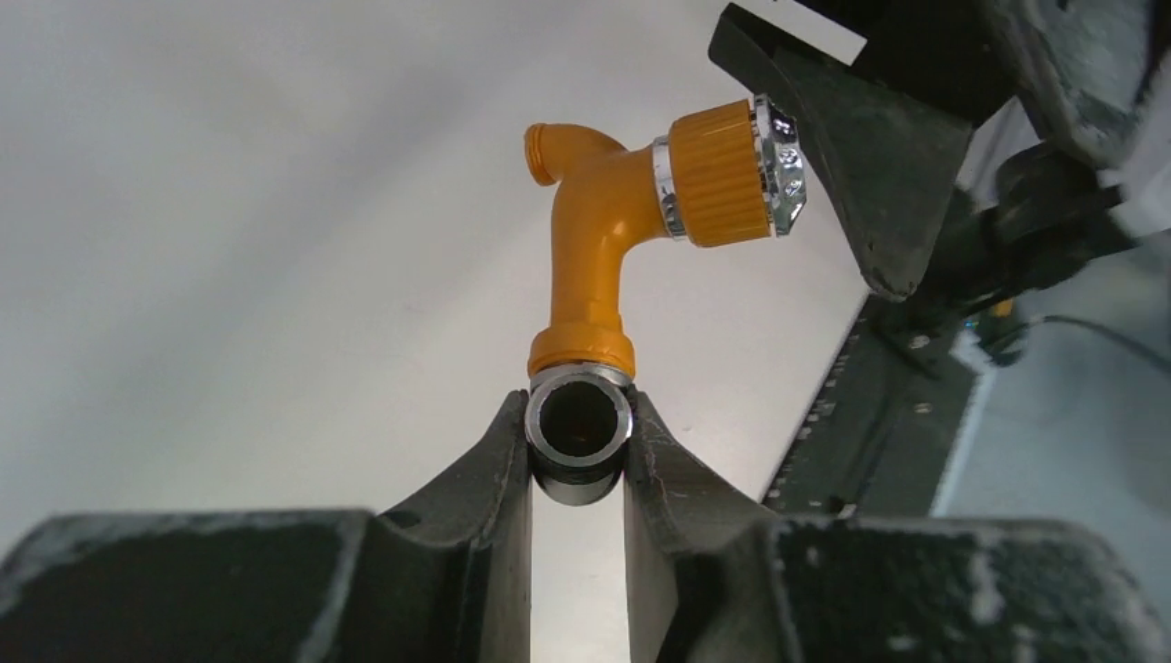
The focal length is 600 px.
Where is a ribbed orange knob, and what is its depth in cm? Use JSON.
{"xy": [709, 137], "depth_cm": 15.8}
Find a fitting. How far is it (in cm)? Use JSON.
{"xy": [579, 417], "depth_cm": 12.7}
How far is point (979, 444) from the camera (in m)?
0.479
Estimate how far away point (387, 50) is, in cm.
41.7
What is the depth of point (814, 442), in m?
0.428
